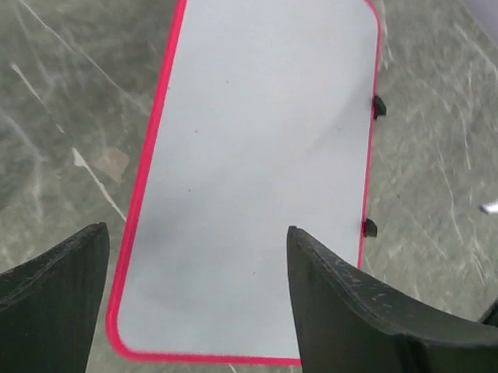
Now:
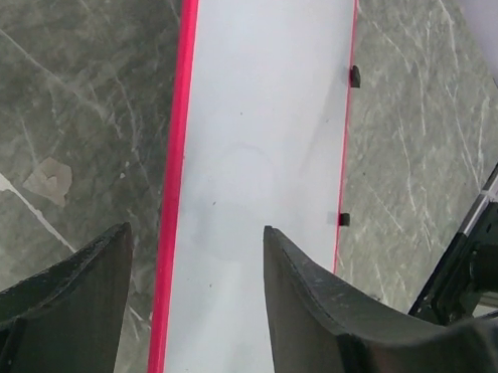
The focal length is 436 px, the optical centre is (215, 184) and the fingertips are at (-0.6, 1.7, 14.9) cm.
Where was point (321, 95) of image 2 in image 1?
[332, 106]
